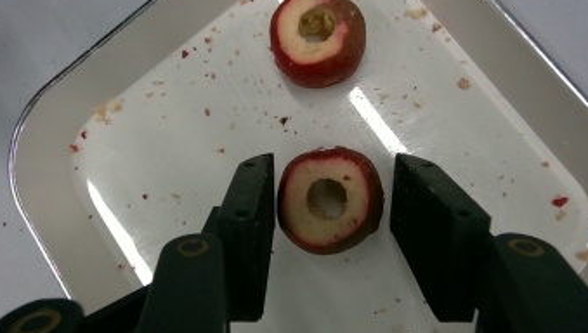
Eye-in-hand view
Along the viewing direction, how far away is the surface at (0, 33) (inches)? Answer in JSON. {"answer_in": 5.9}
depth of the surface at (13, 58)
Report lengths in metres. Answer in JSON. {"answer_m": 0.147}
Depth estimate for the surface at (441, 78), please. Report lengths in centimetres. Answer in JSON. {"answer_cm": 11.6}
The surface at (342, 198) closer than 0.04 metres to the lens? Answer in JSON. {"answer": false}
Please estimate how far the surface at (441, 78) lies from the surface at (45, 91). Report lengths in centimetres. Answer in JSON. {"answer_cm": 12.6}
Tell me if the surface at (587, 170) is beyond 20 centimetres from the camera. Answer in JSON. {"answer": false}
